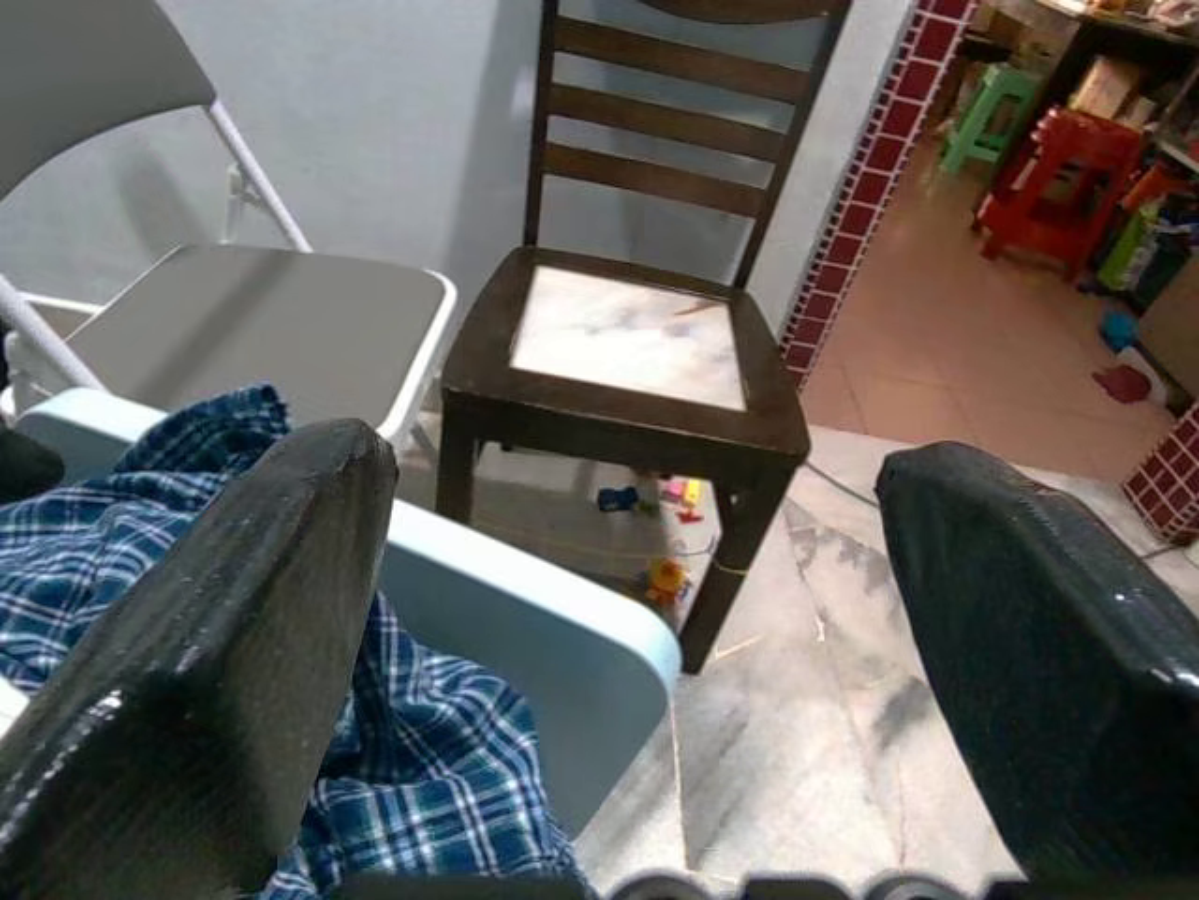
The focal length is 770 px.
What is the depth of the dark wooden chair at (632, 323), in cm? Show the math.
Actual size ~ 39.8 cm
Edge pixels: (473, 310), (771, 336)
Size in the image = sqrt((771 - 473)**2 + (336 - 310)**2) = 299 px
Distance = focal length * actual size / size in the image = 770 * 39.8 / 299 = 102.5 cm
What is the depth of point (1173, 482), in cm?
154.9
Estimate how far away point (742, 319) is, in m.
1.052
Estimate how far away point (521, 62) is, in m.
1.065
